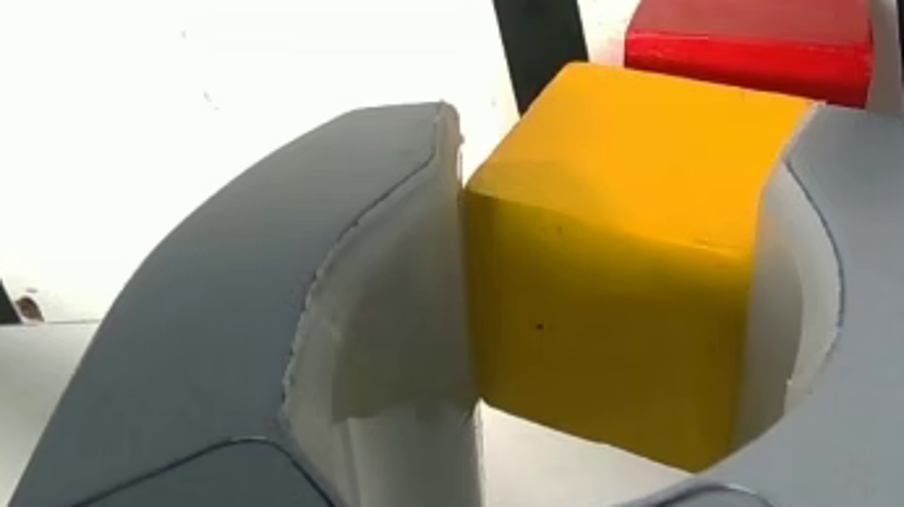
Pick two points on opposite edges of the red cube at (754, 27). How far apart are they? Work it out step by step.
True size ≈ 4.1 cm
Endpoints: (639, 6), (870, 49)
Apparent size = √((870 − 639)² + (49 − 6)²) = 235 px
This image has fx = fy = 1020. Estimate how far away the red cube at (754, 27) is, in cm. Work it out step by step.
Depth = focal length × true size / apparent size = 1020 × 4.1 / 235 = 17.8 cm
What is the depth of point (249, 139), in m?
0.25
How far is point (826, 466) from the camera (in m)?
0.06
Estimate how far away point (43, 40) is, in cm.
25.9
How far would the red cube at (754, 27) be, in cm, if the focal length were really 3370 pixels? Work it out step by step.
Depth = focal length × true size / apparent size = 3370 × 4.1 / 235 = 58.8 cm
